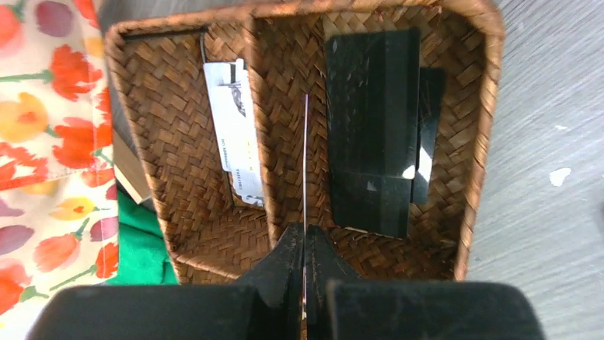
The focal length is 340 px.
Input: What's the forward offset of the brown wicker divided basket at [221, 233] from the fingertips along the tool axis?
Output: Approximately 6.0 centimetres
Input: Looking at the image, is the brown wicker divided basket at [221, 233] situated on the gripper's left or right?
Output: Left
